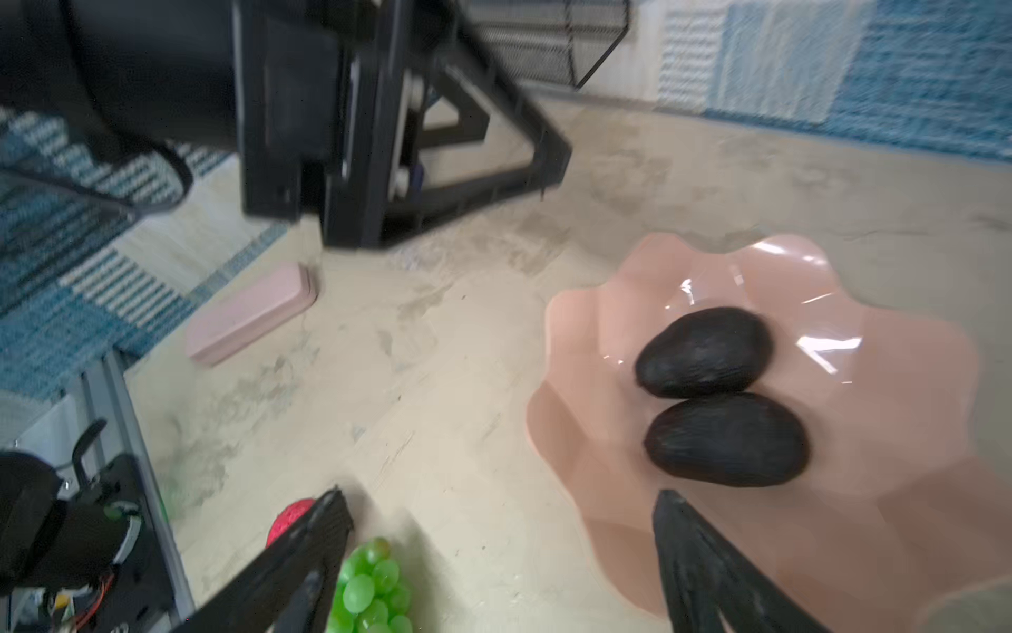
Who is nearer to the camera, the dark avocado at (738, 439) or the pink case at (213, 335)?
dark avocado

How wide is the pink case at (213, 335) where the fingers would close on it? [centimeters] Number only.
6.4

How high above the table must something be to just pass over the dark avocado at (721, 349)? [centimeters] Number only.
6.7

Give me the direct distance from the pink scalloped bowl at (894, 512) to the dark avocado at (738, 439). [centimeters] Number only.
8.2

